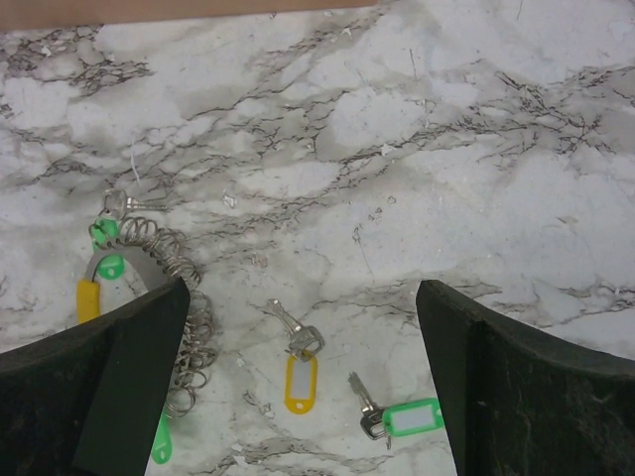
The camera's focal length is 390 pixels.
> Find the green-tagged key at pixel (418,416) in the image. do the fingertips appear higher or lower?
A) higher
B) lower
A
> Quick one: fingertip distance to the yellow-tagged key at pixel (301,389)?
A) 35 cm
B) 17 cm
B
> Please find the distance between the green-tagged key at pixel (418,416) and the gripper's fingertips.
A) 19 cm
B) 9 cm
A
